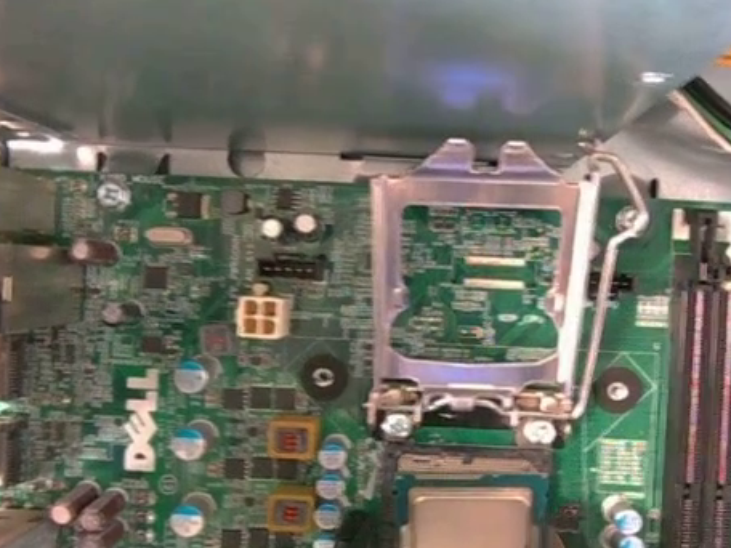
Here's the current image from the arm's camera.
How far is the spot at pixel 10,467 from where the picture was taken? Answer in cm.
I'd estimate 16.8 centimeters.
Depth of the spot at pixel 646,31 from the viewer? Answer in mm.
74 millimeters.
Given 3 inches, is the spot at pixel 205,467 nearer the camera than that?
no
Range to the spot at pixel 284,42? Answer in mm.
Its depth is about 89 millimeters.
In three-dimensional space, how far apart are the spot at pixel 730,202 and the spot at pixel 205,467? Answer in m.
roughly 0.155 meters
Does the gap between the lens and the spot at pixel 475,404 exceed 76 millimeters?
yes
